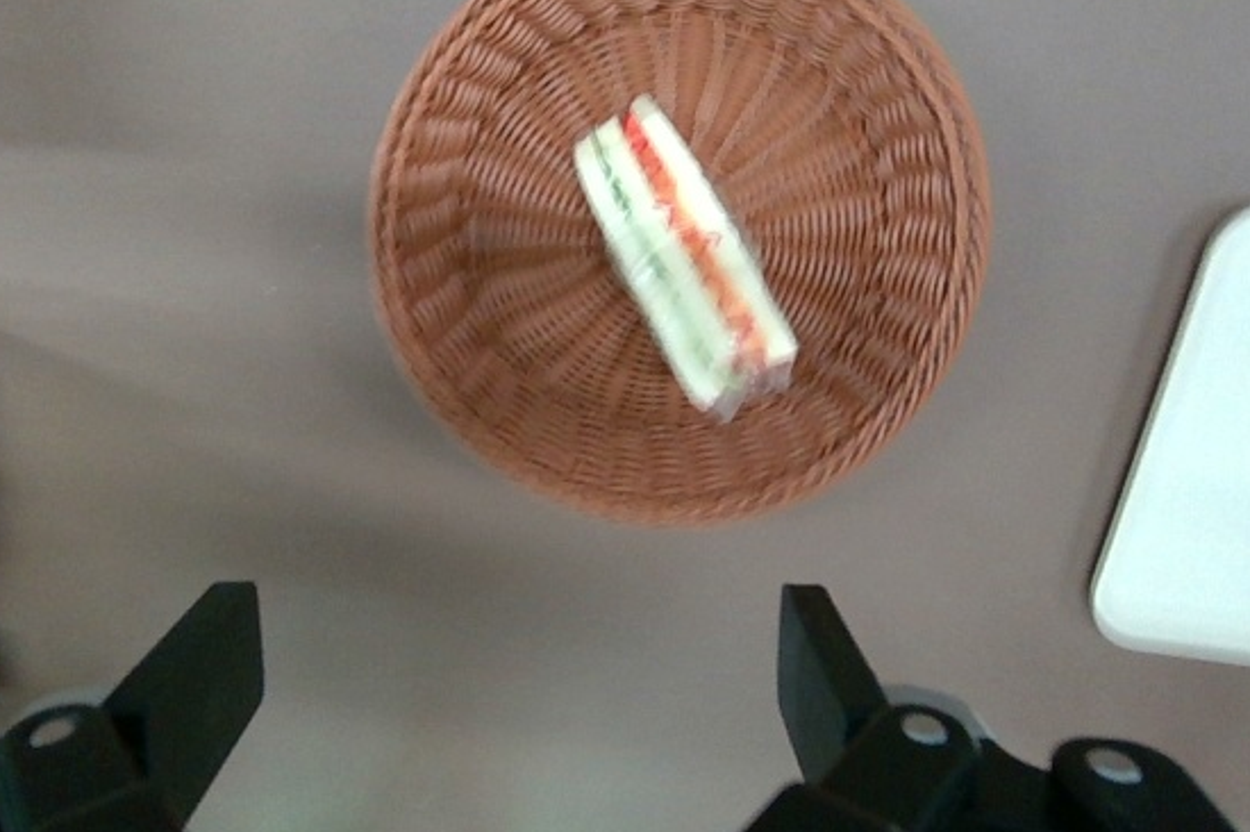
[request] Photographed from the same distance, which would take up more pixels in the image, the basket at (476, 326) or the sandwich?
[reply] the basket
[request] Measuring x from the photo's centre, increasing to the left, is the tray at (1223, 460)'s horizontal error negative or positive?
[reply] negative
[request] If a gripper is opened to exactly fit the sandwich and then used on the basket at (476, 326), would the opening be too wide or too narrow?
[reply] too narrow
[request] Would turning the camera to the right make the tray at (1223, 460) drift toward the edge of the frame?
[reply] no
